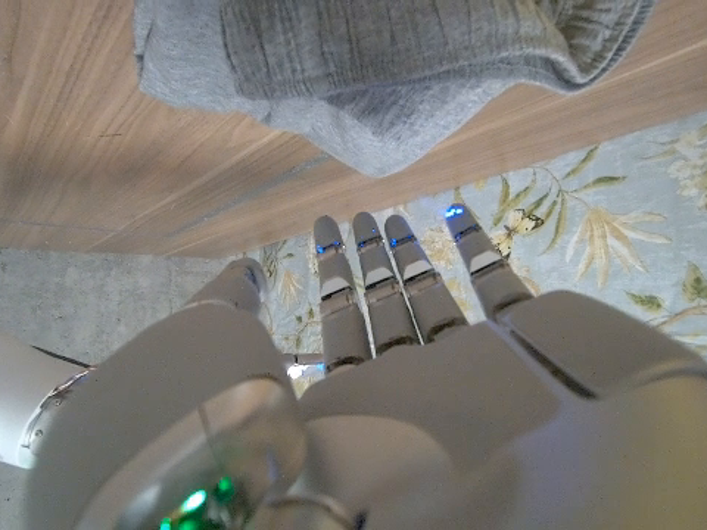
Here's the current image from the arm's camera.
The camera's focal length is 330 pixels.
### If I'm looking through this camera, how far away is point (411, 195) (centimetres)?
It's 59.1 centimetres away.

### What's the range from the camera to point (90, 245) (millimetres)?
Depth: 733 millimetres.

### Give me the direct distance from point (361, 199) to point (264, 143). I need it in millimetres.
251 millimetres or so.

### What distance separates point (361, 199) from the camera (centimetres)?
It's roughly 59.0 centimetres from the lens.

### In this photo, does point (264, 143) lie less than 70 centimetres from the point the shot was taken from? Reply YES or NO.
YES

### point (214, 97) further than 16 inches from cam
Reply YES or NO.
NO

